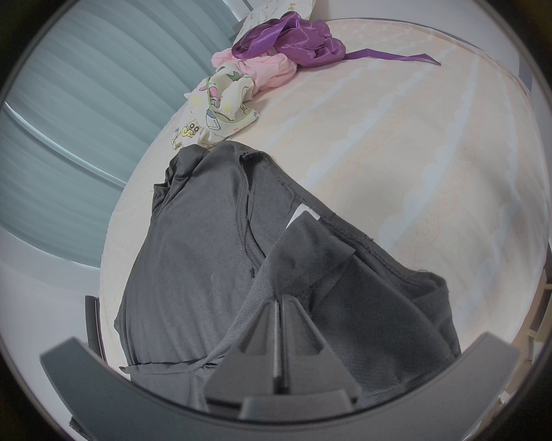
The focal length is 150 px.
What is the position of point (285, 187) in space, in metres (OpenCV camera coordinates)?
(0.009, -0.030, 0.131)

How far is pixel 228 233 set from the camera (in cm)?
14.2

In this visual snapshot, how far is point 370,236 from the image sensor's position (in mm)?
92

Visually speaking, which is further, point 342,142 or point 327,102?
point 327,102

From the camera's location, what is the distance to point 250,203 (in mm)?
144

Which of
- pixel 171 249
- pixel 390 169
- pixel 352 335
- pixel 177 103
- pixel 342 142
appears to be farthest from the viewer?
pixel 177 103

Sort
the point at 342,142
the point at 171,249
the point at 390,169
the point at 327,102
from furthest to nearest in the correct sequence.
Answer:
the point at 171,249 → the point at 327,102 → the point at 342,142 → the point at 390,169

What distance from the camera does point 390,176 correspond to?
3.75 inches

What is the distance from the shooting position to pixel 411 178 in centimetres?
8.7

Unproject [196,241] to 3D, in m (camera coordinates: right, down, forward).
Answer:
(-0.093, 0.025, 0.162)

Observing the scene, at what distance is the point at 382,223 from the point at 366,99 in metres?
0.150

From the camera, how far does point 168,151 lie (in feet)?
1.297

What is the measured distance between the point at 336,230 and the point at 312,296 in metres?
0.049

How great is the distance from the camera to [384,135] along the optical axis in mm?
106

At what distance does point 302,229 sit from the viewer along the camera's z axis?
4.19 inches

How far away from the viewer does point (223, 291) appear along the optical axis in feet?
0.409

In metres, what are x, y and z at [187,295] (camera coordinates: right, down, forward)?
(-0.100, 0.084, 0.143)

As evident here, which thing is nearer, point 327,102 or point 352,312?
point 352,312

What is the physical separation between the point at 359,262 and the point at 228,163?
168 millimetres

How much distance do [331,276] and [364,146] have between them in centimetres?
11.3

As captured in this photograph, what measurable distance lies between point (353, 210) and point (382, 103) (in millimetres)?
135

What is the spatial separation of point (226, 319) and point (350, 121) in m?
0.224

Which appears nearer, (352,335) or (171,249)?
(352,335)
